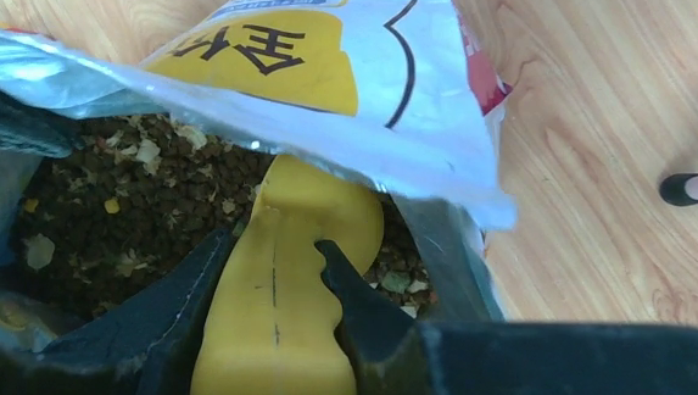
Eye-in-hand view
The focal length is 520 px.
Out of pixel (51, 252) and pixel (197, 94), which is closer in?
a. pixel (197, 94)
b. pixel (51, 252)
a.
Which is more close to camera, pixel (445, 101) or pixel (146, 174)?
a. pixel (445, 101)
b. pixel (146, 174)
a.
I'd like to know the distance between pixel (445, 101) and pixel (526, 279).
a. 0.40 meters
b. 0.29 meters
b.
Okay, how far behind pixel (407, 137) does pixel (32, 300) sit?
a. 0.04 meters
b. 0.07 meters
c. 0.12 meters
c.
